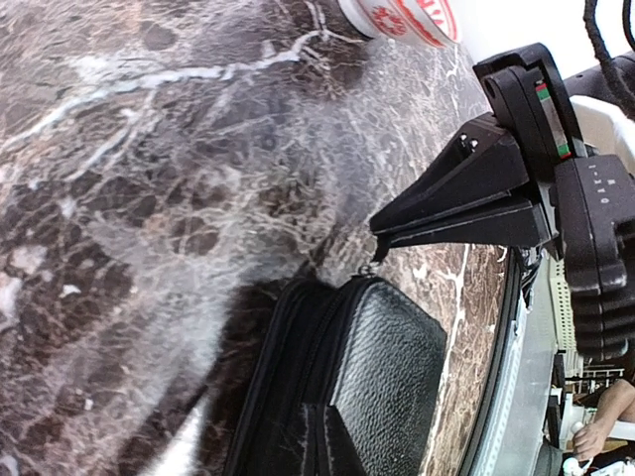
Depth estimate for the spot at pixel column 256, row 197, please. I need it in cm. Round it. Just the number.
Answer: 14
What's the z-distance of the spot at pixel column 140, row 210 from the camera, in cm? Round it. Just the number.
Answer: 10
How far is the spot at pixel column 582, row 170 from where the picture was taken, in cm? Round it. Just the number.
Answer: 7
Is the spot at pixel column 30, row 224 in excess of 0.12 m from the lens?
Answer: Nope
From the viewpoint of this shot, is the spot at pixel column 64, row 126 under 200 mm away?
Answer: Yep
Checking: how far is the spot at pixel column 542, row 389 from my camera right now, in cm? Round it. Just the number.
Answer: 54
